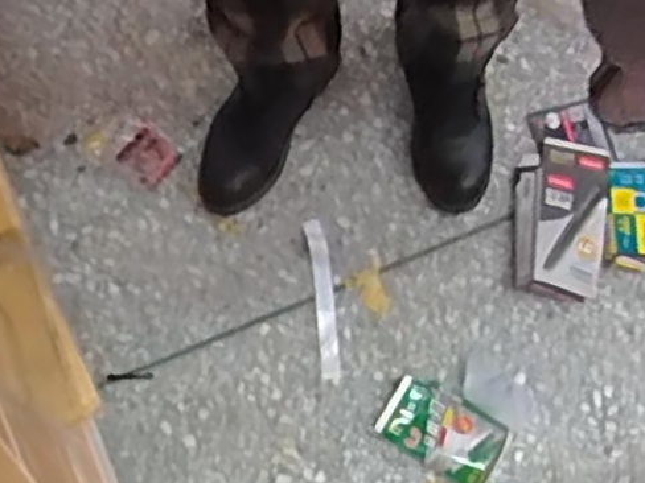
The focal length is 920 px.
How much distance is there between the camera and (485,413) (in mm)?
1058

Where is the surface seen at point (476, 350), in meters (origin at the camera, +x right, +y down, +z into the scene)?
(0.180, 0.127, 1.086)

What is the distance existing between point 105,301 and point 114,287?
0.067 feet

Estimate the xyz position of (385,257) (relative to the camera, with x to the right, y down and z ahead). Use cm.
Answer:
(7.5, 2.0, 110.7)

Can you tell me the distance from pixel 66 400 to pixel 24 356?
0.185 ft

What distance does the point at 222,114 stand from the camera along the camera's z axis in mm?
1092

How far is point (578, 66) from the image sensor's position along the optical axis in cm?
117.2

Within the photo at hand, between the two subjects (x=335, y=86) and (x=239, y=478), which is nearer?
(x=239, y=478)

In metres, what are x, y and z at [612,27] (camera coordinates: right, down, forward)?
(0.155, -0.115, 0.501)

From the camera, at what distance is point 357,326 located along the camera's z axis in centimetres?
108.4

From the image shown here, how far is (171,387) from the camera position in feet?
3.471

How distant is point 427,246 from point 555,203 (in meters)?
0.158

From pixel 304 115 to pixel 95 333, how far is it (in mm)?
364

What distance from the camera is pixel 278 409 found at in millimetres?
1059

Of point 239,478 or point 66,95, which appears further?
point 66,95

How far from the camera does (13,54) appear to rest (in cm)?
114.8

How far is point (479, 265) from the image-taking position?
3.648 feet

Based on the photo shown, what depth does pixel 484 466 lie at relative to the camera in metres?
1.028

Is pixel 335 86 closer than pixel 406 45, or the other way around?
pixel 406 45

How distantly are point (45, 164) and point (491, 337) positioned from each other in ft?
1.878
